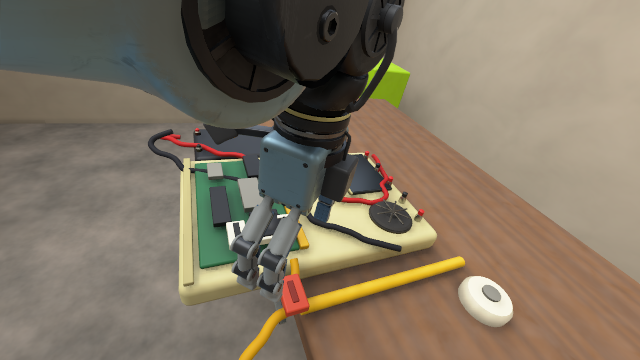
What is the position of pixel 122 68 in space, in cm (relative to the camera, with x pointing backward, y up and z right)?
(-7.7, 3.2, -5.7)

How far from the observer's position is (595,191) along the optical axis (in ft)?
4.28

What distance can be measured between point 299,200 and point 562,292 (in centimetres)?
66.5

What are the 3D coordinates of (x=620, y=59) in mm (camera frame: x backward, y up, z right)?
(-1191, 537, 1340)

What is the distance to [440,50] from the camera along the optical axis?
80.83 inches

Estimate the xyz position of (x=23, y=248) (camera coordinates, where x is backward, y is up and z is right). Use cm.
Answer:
(-122.6, -31.5, -136.2)

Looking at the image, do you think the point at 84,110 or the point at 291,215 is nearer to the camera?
the point at 291,215

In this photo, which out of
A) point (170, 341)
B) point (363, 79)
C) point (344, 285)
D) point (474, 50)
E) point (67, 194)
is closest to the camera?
point (363, 79)

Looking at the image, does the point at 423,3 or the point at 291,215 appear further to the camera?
the point at 423,3

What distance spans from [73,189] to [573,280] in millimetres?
2229

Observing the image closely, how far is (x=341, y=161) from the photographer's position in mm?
235

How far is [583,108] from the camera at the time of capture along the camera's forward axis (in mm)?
1319

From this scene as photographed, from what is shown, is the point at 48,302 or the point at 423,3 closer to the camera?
the point at 48,302

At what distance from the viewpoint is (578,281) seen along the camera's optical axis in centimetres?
59.7

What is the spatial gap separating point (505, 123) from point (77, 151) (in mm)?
2828

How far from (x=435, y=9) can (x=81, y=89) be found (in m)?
2.74

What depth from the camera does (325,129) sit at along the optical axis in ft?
0.67

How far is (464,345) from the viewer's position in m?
0.43

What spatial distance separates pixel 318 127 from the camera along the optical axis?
0.658ft

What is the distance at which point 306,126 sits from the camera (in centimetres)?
20.0

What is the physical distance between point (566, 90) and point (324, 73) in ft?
6.06

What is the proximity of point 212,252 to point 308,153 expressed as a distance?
303 mm

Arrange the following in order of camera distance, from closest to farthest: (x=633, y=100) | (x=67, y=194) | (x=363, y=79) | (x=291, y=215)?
(x=363, y=79) → (x=291, y=215) → (x=633, y=100) → (x=67, y=194)
